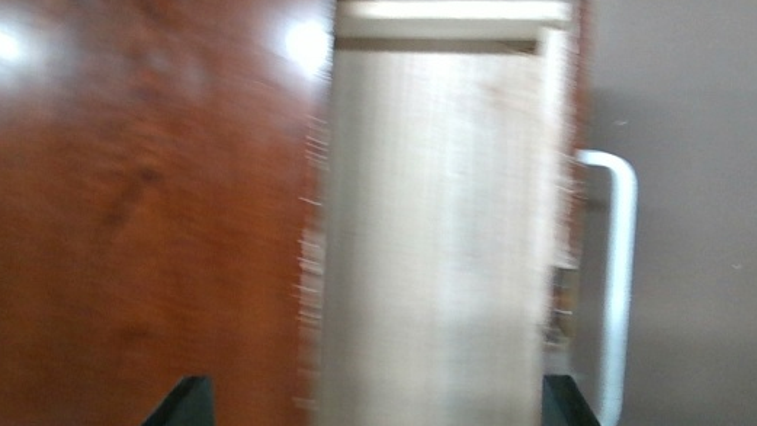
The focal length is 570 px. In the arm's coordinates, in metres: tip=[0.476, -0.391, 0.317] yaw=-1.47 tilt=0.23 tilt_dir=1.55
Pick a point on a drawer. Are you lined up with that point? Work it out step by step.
Drawer: at (435, 271)
Where the gripper would land: (446, 273)
Error right in the picture ≈ -0.007 m
Error up in the picture ≈ 0.002 m
Picture right, in the arm's axes = (cos(yaw), sin(yaw)) = (cos(-1.47), sin(-1.47)) = (0.101, -0.995)
Picture up, in the arm's axes = (-sin(yaw), cos(yaw)) = (0.995, 0.101)
Move = error right × picture right + error up × picture up = -0.007 × (0.101, -0.995) + 0.002 × (0.995, 0.101) = (0.001, 0.007) m
New position = tip + move = (0.476, -0.391) + (0.001, 0.007) = (0.477, -0.384) m
Distance to move = √(0.001² + 0.007²) = 0.007 m
Lined up (within 0.02 m)? 0.007 < 0.02, so yes
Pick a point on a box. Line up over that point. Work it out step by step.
Box: at (131, 227)
Where the gripper would land: (446, 273)
Error right in the picture ≈ -0.167 m
Error up in the picture ≈ 0.035 m
Picture right, in the arm's axes = (cos(yaw), sin(yaw)) = (cos(-1.47), sin(-1.47)) = (0.101, -0.995)
Picture up, in the arm's axes = (-sin(yaw), cos(yaw)) = (0.995, 0.101)
Move = error right × picture right + error up × picture up = -0.167 × (0.101, -0.995) + 0.035 × (0.995, 0.101) = (0.018, 0.170) m
New position = tip + move = (0.476, -0.391) + (0.018, 0.170) = (0.494, -0.221) m
Distance to move = √(0.018² + 0.170²) = 0.171 m
Lined up to begin with (within 0.02 m)? 0.171 ≥ 0.02, so no
